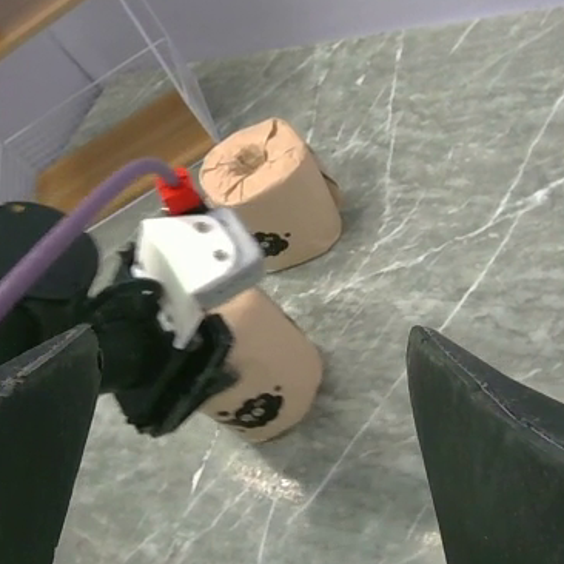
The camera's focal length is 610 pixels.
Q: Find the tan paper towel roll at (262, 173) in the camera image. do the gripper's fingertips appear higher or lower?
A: lower
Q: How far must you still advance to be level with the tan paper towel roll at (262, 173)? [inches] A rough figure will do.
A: 13
